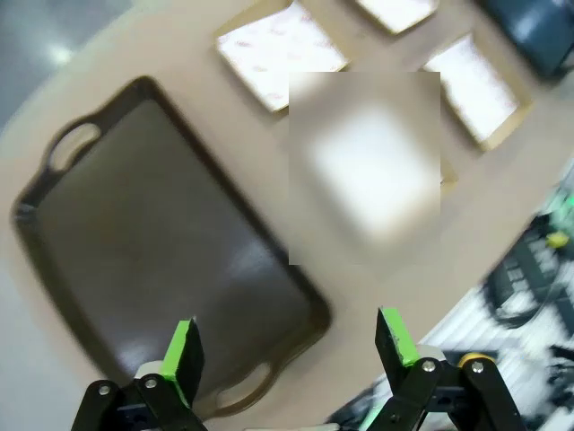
[request] I need to know which is nearer the camera, the spot at x=539, y=338 or the spot at x=239, y=345.
[reply] spot at x=239, y=345
[request] Tell me the distance between the spot at x=385, y=216 and the spot at x=316, y=236. Give it in cm. A rough figure will do. Leave out the unit.
[reply] 9
[request] Checking: how far is the spot at x=195, y=297 from my camera right now, in cm? A rough figure will do. Leave out the unit.
[reply] 37
[request] how far between the spot at x=35, y=355 and the spot at x=195, y=297
Give it in cm. A rough figure will do. Leave out the unit.
[reply] 30
